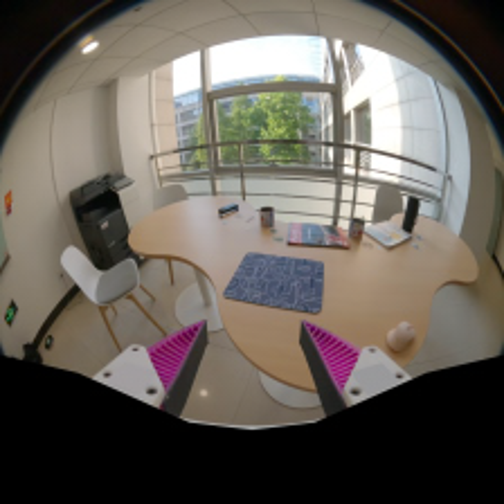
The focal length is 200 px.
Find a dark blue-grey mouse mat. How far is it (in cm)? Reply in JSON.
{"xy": [275, 282], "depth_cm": 63.4}
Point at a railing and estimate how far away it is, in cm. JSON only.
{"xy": [271, 158], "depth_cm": 207.2}
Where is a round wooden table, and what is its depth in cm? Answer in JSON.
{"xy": [214, 241], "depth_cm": 88.7}
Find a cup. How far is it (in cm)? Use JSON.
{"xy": [266, 219], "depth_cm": 95.8}
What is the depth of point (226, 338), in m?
1.273
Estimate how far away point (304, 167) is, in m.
2.034
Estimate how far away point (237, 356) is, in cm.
115.2
